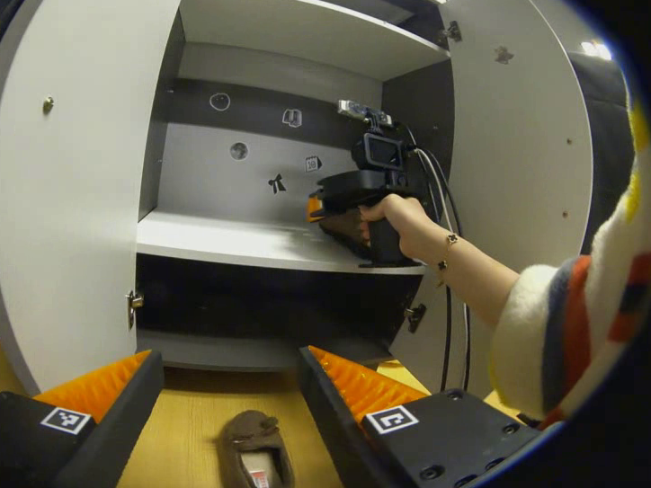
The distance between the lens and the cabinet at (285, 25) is 0.391 metres.
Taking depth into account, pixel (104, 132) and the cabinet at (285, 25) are 0.454 metres apart.
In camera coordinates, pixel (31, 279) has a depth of 0.088 metres.
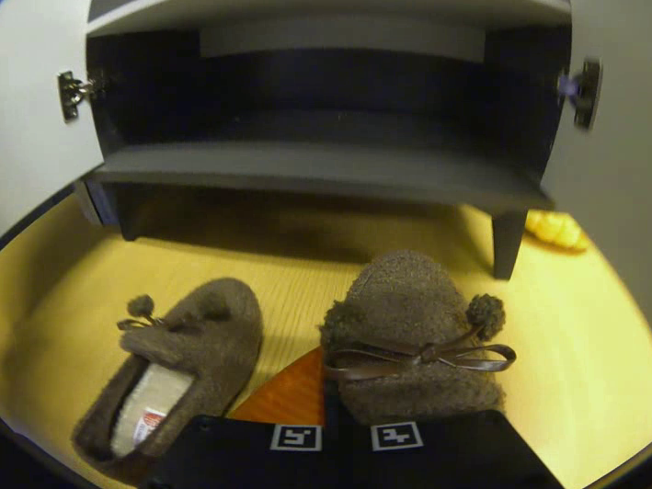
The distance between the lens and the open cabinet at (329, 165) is 0.222 metres.
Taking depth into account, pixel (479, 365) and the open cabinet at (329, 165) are 0.186 metres apart.
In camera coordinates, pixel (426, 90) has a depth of 0.360 metres.
